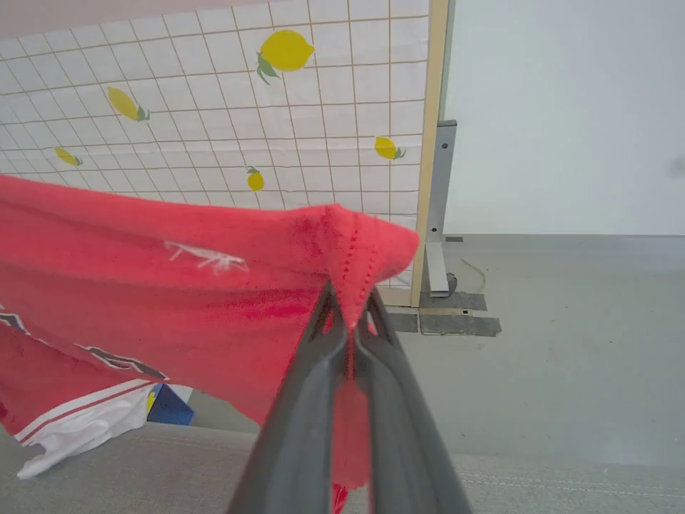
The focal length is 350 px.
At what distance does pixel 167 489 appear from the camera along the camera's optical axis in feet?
0.979

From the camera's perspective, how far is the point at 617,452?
22.69 inches

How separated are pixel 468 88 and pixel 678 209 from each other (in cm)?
56.0

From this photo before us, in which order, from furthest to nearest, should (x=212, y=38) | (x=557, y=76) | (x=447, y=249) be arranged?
(x=447, y=249) > (x=557, y=76) > (x=212, y=38)

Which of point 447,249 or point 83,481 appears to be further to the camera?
point 447,249

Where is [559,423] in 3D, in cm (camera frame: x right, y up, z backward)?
(38.4, -29.5, -61.8)

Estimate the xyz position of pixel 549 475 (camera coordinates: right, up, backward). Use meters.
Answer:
(0.184, -0.194, -0.308)

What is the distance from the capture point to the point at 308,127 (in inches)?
21.33

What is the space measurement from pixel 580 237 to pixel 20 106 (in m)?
1.174

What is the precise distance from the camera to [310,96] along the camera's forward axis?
0.506 meters

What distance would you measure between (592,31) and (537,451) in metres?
0.692

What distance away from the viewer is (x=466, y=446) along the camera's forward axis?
0.609m

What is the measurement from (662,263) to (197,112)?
1.082m

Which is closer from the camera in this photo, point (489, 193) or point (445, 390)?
point (445, 390)

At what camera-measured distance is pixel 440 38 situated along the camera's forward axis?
17.15 inches

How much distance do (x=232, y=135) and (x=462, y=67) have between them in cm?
41.1

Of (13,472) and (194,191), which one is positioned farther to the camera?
(194,191)

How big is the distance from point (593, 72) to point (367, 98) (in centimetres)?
41.1

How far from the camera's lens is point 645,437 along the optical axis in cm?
58.4

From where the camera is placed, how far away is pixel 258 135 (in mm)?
562

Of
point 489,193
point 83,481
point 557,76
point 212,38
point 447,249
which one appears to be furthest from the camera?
point 447,249

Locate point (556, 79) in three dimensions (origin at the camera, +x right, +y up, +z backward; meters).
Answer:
(0.373, 0.309, -0.604)

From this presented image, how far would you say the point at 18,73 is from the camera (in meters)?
0.527
